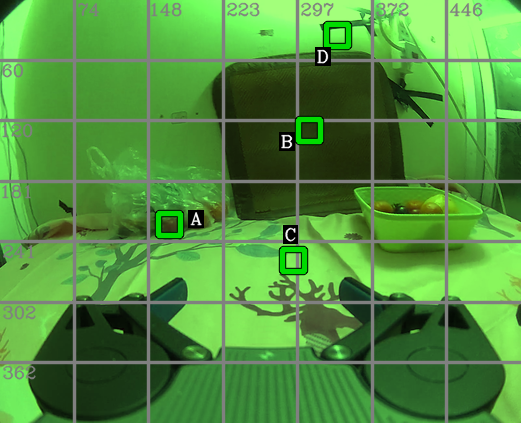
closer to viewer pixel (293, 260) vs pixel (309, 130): Pixel (293, 260)
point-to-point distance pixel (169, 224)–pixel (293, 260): 23.5 cm
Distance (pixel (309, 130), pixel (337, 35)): 23.9 cm
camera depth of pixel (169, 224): 39.5 cm
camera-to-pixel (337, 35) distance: 38.9 cm
